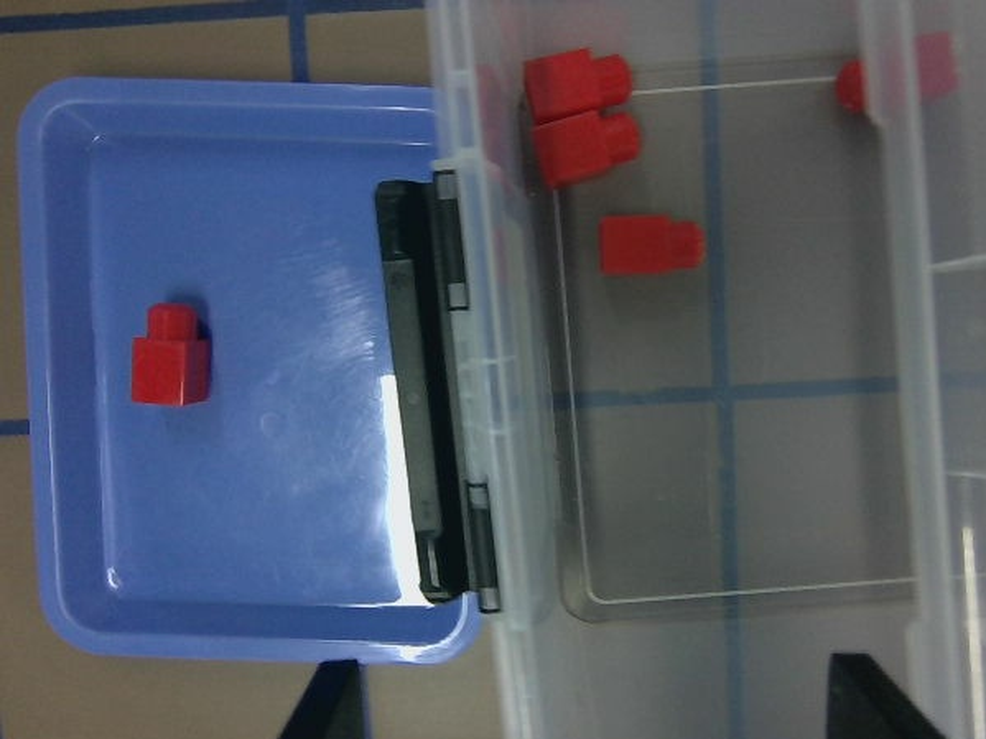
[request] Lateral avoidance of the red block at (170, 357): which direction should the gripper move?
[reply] right
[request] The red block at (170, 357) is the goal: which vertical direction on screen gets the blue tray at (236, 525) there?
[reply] up
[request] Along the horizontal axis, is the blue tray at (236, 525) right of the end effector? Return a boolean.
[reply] False
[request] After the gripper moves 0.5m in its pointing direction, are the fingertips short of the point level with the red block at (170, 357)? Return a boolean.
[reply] False
